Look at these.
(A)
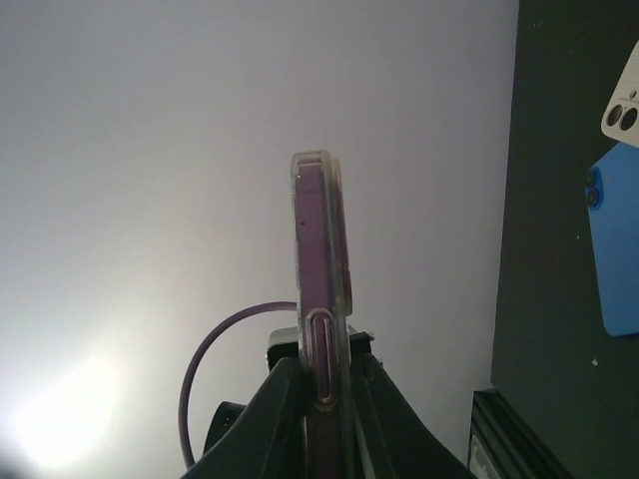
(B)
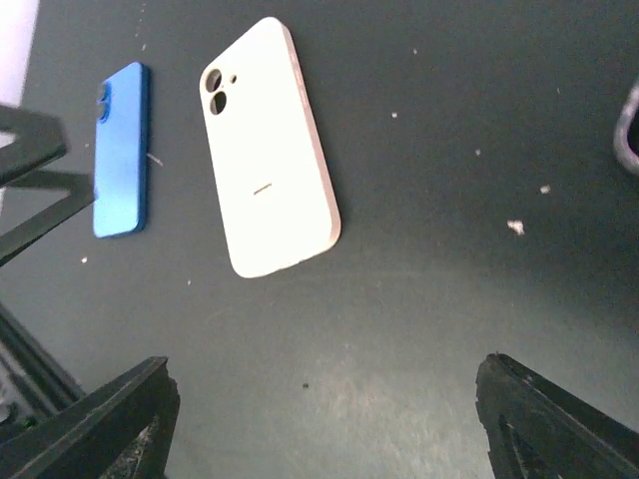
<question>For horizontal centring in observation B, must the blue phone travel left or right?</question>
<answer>right</answer>
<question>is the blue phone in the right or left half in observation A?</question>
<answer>right</answer>
